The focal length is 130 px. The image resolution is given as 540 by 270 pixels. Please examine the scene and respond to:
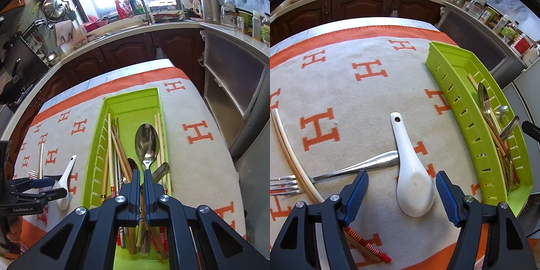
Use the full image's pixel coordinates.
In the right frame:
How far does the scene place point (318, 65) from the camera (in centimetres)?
15.2

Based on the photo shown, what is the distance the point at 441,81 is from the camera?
0.600 feet

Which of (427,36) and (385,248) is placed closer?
(385,248)

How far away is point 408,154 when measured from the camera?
0.13 metres

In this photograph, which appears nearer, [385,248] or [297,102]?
[385,248]

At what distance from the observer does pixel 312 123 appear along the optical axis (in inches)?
4.81

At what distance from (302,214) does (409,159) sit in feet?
0.34

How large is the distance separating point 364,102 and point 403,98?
0.165 ft

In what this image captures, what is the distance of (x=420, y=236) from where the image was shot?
10.9 cm

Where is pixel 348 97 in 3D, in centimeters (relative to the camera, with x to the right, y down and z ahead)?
(-7.1, -4.8, 14.5)

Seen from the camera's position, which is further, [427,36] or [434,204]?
[427,36]

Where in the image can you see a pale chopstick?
(287,145)

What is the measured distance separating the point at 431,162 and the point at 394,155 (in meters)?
0.04

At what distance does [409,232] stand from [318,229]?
0.10 m

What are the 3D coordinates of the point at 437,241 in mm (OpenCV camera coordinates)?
(40, 126, 110)

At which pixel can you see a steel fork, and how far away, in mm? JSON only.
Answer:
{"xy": [364, 166], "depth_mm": 123}

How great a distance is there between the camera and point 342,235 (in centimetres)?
4.5

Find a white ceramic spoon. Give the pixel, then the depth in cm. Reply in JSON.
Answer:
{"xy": [412, 166], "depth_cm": 11.9}

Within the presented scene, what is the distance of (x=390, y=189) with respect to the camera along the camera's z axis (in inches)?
4.81

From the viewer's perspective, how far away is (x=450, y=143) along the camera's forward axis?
0.16 m
